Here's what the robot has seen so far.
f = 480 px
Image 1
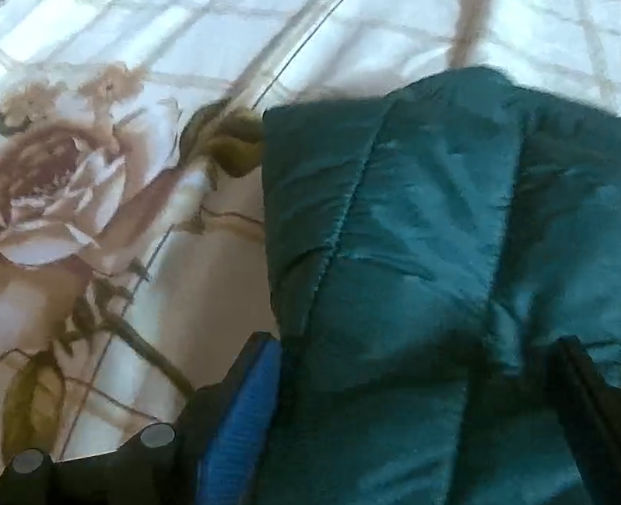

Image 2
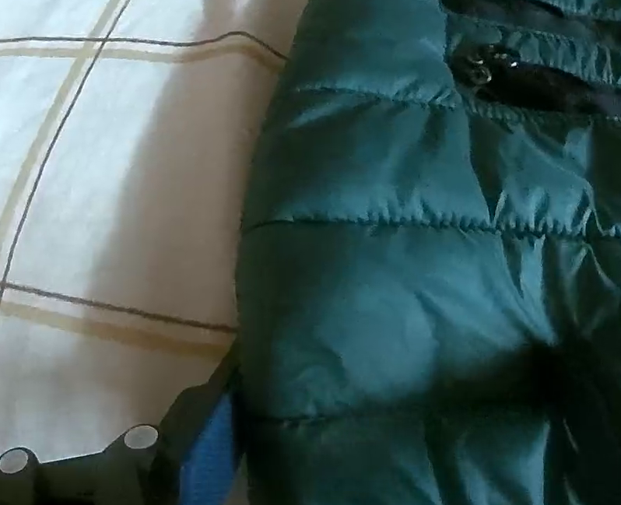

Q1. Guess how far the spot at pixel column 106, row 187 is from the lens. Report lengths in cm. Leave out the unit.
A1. 14.0

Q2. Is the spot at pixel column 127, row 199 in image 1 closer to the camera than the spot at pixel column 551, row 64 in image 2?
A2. no

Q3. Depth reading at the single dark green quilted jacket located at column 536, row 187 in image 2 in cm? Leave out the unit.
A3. 11.2

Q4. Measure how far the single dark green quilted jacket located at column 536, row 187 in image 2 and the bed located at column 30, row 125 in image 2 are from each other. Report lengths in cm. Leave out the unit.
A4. 16.5

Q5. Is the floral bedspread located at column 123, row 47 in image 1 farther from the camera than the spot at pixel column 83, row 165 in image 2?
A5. yes

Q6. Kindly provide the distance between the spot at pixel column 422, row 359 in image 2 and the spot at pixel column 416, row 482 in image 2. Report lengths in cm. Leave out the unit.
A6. 2.6

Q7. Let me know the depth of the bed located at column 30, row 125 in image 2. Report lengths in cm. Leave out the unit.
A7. 14.6

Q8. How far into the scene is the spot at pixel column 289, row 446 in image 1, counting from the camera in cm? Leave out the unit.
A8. 11.6

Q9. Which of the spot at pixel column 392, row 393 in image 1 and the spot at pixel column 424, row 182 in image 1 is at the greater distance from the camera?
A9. spot at pixel column 424, row 182 in image 1

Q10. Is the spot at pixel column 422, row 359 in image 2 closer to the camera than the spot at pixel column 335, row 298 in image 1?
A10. yes

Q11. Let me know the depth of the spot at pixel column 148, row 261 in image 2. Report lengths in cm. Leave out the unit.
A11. 13.3

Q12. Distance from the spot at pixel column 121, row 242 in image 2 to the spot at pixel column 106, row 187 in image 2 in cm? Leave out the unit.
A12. 1.9

